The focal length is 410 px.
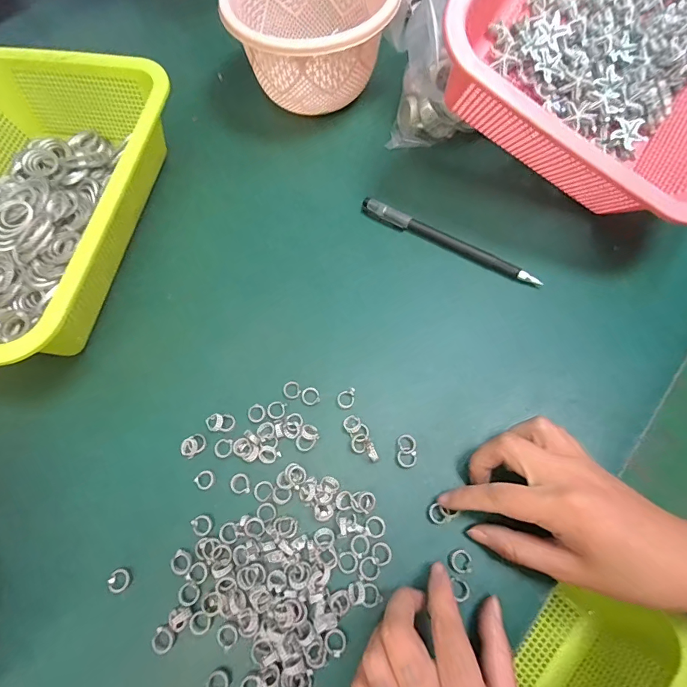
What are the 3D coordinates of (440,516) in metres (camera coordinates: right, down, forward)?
(0.060, 0.109, 0.261)

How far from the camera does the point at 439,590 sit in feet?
0.740

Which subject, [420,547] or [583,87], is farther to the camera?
[583,87]

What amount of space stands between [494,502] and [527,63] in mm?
330

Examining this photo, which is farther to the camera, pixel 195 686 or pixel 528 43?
pixel 528 43

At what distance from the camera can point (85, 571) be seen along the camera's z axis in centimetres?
25.1

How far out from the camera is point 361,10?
38.6 centimetres

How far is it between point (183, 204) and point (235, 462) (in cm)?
23.4

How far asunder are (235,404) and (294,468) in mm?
63

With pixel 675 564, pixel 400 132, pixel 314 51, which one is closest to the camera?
pixel 675 564

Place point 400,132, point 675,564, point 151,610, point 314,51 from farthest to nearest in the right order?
point 400,132 → point 314,51 → point 151,610 → point 675,564

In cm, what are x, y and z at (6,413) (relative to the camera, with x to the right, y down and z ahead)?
(-25.5, 5.3, 29.3)

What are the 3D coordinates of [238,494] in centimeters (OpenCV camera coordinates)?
(-7.1, 10.1, 26.8)

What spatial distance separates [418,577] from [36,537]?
0.247m

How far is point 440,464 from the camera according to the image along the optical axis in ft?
0.905

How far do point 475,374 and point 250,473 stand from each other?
6.85 inches

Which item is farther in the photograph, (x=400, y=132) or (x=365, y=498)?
(x=400, y=132)

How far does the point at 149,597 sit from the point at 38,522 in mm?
93

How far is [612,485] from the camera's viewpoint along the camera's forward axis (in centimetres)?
23.3

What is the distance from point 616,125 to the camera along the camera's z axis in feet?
1.099

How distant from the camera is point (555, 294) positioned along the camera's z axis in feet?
1.049

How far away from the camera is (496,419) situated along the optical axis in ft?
0.946

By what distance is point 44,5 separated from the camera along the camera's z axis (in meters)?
0.479
